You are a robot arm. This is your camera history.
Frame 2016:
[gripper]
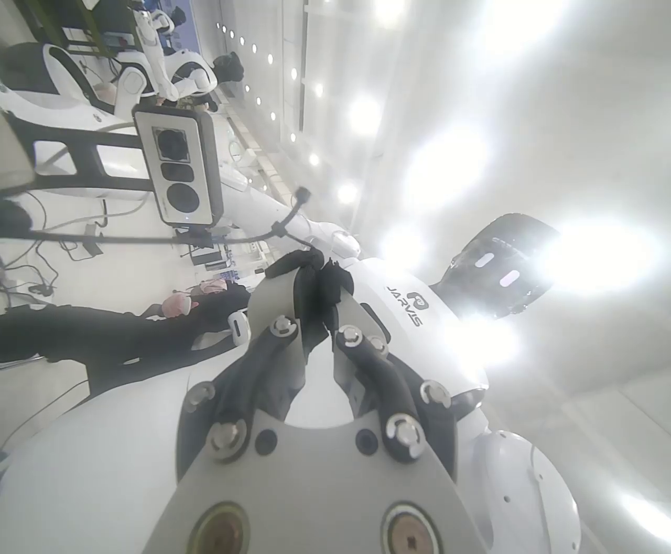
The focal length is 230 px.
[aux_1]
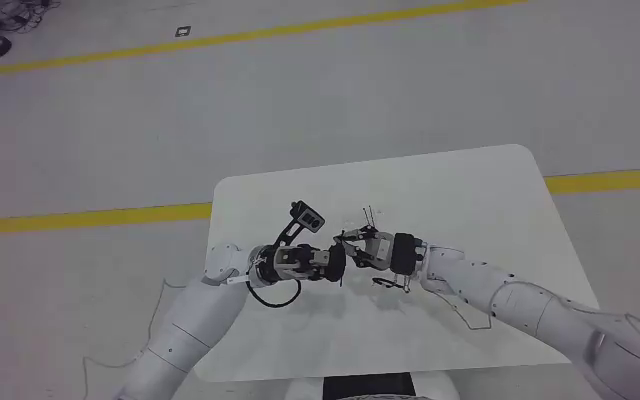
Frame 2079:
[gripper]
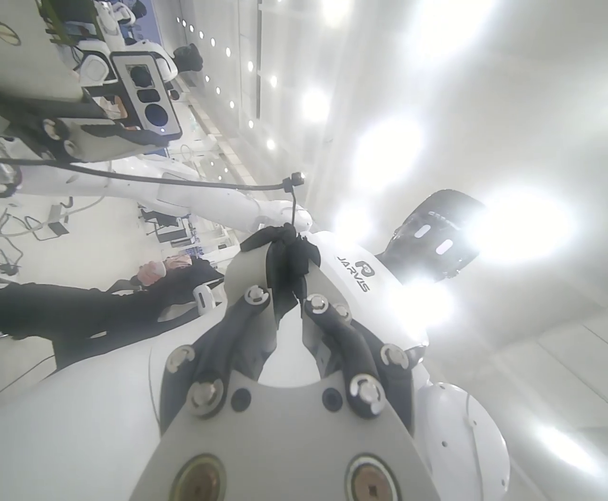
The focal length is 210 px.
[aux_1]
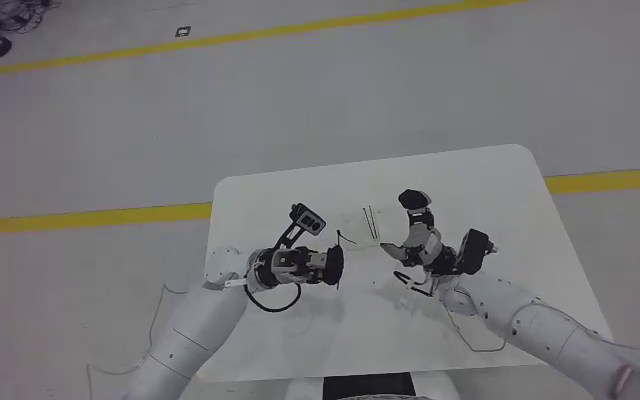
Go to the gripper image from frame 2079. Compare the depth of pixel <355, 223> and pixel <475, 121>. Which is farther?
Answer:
pixel <355, 223>
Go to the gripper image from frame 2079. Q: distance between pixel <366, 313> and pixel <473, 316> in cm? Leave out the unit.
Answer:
438
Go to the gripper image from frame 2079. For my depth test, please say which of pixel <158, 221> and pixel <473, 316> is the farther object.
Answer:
pixel <158, 221>
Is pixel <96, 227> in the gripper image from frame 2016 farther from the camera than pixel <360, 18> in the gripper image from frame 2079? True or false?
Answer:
False
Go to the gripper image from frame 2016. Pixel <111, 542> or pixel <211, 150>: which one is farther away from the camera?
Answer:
pixel <111, 542>
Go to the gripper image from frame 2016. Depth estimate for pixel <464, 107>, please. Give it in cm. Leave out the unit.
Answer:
326
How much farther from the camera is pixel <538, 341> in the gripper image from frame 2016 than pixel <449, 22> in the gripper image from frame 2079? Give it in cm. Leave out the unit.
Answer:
56
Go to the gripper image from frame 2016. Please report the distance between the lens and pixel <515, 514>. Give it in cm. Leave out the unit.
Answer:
25
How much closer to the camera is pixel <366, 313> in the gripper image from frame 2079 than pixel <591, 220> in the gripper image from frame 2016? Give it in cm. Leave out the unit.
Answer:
239
